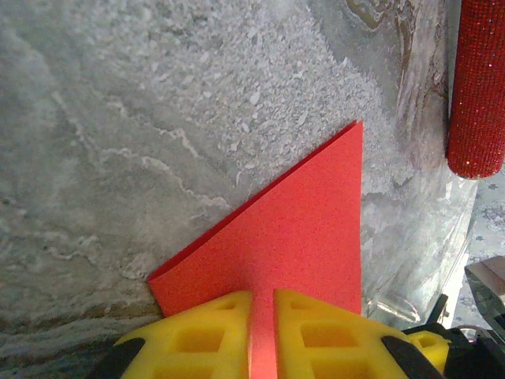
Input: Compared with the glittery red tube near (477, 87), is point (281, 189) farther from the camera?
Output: No
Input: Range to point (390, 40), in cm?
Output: Around 13.1 cm
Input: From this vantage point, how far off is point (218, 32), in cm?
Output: Around 6.7 cm
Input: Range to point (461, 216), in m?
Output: Around 0.436 m
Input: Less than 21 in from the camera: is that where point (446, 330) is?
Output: Yes
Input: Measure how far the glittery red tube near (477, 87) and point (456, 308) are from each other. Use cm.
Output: Around 68.9 cm
